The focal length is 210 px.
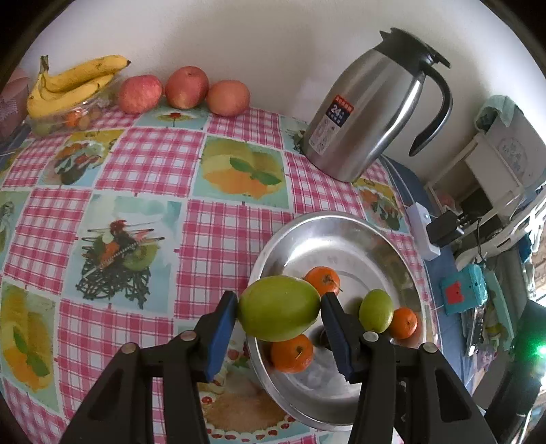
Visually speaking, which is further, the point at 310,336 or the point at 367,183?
the point at 367,183

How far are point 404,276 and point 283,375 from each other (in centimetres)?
19.9

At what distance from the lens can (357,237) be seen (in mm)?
249

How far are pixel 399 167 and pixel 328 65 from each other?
1.103ft

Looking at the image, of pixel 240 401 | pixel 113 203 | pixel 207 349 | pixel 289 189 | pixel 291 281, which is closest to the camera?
pixel 207 349

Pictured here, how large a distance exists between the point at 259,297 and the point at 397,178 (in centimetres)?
47.5

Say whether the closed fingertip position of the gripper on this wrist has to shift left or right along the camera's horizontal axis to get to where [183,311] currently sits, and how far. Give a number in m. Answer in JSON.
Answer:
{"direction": "left", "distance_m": 0.079}

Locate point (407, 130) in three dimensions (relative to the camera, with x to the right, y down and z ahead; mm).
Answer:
(335, -279, 404)

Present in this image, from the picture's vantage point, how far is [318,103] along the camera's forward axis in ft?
1.172

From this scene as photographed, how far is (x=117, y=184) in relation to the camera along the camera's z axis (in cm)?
18.0

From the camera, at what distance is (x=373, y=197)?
0.341m

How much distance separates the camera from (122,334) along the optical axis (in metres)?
0.126

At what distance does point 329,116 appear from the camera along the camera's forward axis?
25.7cm

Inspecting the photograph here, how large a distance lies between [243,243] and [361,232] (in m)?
0.145

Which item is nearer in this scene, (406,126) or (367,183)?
(367,183)

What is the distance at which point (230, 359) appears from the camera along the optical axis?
6.04 inches

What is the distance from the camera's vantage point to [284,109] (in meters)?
0.366

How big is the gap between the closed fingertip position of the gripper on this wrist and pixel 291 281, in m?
0.024

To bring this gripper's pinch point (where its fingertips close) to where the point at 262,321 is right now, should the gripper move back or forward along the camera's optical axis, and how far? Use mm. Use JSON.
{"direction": "back", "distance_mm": 31}

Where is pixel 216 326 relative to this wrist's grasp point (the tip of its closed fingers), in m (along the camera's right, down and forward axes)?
(-0.025, 0.001, -0.051)

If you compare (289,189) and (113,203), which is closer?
(113,203)

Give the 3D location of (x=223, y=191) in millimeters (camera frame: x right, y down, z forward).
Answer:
(-60, -55, 226)

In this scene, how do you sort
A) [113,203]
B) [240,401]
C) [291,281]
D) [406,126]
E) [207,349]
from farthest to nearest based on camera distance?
[406,126] → [113,203] → [240,401] → [291,281] → [207,349]

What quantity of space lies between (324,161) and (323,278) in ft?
0.655

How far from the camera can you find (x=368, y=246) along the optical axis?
9.95 inches

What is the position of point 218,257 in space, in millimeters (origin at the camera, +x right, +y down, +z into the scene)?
(-55, 16, 192)

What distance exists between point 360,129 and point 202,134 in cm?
22.4
